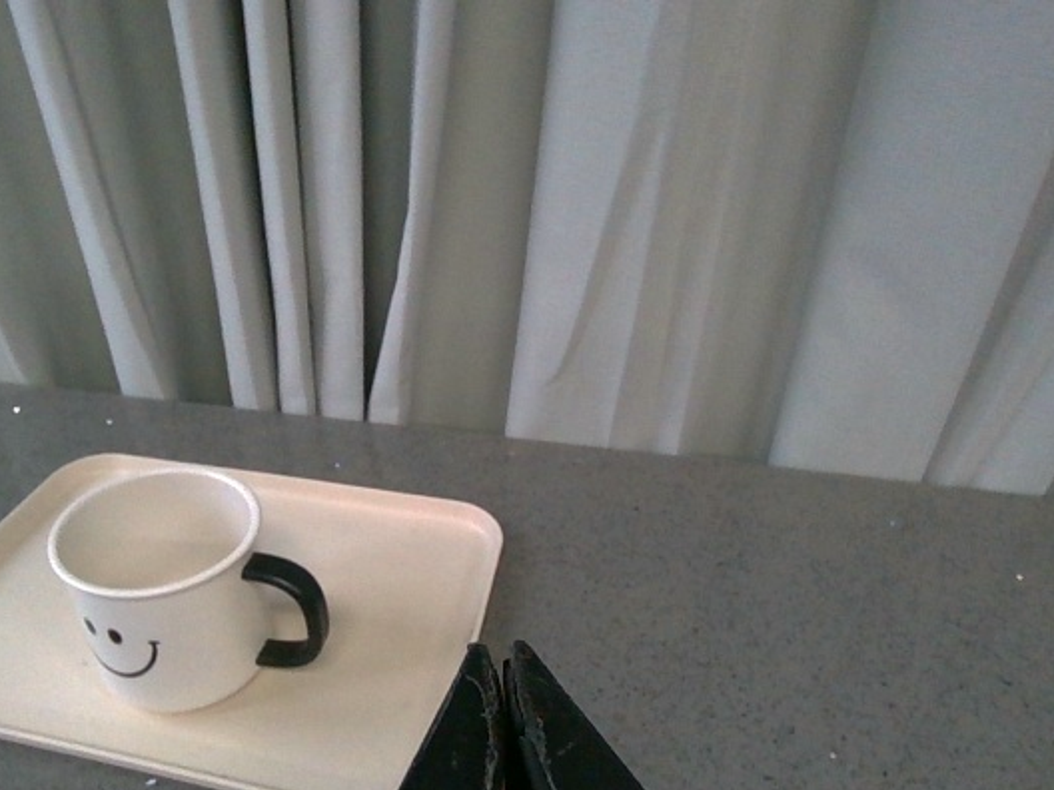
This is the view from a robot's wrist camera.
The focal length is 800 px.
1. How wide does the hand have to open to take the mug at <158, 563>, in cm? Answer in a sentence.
Edge to edge, the mug at <158, 563> spans 8.0 centimetres.
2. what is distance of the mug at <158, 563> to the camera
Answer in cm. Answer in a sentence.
The mug at <158, 563> is at a depth of 41.8 centimetres.
